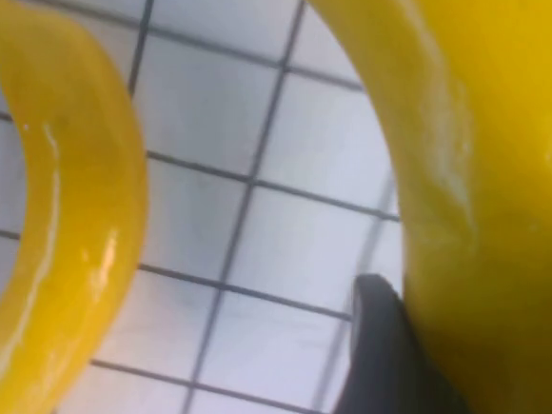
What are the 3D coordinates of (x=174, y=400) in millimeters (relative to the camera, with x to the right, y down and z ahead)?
(-38, 73, 218)

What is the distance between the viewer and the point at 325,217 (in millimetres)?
208

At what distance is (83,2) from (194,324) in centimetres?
11.9

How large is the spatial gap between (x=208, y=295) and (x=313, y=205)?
0.168ft

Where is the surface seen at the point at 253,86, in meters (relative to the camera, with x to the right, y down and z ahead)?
(-0.008, -0.042, 0.200)

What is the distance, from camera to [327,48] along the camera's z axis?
198 millimetres

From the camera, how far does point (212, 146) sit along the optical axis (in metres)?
0.203

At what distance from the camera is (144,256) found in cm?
20.9

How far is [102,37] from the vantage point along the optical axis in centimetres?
19.7

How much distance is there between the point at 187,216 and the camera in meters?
0.208

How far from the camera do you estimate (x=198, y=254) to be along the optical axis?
0.689 ft

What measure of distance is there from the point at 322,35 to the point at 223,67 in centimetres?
3.5

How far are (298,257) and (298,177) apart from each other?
29 mm

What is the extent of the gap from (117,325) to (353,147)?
108 mm

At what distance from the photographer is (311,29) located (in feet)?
0.643

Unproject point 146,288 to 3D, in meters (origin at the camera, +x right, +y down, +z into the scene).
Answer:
(-0.048, 0.030, 0.211)

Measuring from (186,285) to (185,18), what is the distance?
0.094 m

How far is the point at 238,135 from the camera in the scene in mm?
203
